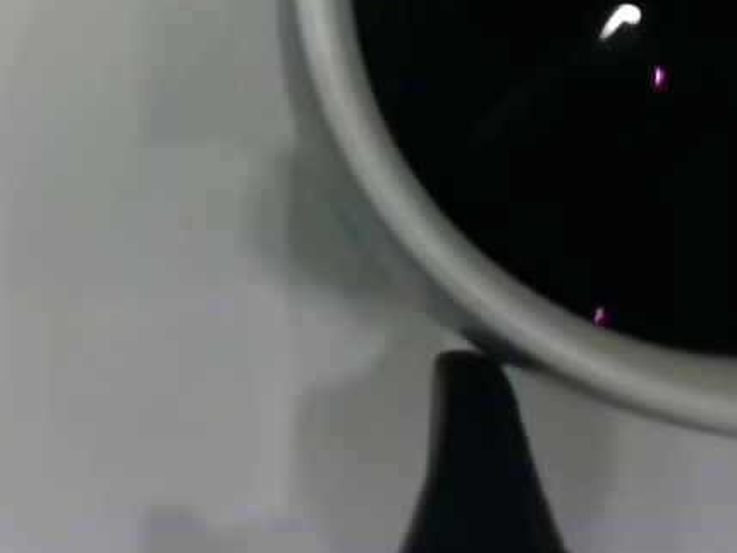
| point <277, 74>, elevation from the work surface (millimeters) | 0 |
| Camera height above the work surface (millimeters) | 190 |
